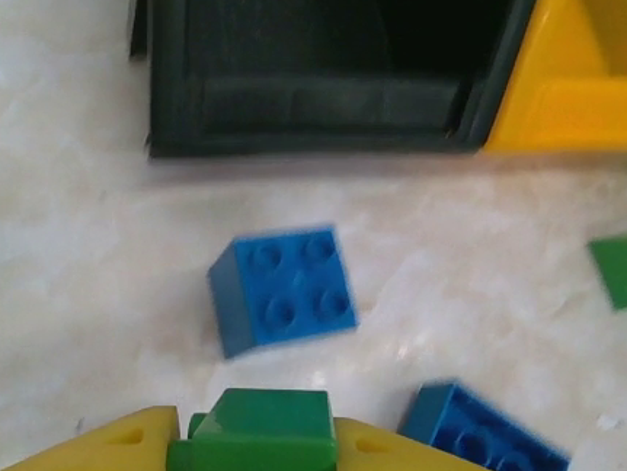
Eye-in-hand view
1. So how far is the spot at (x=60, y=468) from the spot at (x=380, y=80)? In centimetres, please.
15.2 cm
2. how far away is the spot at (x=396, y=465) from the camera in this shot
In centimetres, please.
7.4 cm
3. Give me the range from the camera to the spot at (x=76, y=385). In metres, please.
0.167 m
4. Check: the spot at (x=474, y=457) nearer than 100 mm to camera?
no
